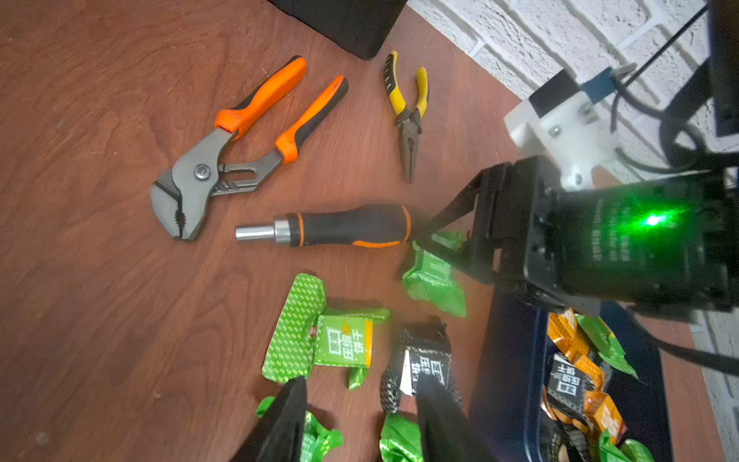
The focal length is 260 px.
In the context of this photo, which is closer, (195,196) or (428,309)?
(195,196)

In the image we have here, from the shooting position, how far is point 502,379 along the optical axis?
21.2cm

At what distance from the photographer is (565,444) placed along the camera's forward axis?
0.239 m

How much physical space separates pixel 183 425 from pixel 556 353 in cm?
32.2

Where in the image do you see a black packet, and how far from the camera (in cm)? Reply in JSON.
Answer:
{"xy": [423, 359], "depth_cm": 19.1}

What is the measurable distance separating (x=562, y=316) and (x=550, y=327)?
18 millimetres

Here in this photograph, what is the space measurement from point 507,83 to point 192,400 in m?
0.664

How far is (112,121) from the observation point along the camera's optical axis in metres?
0.178

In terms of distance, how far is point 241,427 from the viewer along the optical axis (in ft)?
0.524

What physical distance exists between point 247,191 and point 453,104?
27.0 cm

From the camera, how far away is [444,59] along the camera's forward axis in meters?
0.345

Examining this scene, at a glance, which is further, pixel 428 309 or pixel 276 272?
pixel 428 309

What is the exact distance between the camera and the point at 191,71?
0.684ft

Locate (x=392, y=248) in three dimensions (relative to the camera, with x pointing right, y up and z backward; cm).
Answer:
(2.6, -0.9, -23.3)

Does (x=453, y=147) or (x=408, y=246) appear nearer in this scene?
(x=408, y=246)

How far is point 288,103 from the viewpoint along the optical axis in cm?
23.4

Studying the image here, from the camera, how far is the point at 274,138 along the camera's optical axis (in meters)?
0.219

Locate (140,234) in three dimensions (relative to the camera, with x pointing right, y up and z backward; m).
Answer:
(-0.144, 0.003, -0.167)
